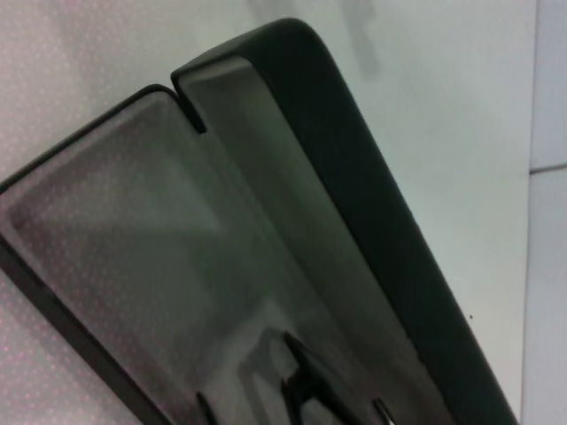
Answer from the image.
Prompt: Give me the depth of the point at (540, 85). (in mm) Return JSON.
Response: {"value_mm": 394}

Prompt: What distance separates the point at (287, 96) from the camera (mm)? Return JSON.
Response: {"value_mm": 113}

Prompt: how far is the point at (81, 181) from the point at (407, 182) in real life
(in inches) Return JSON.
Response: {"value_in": 6.8}

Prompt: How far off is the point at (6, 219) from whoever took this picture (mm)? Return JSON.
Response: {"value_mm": 139}

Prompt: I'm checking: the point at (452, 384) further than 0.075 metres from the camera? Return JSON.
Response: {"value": true}

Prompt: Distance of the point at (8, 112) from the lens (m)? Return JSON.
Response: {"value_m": 0.144}

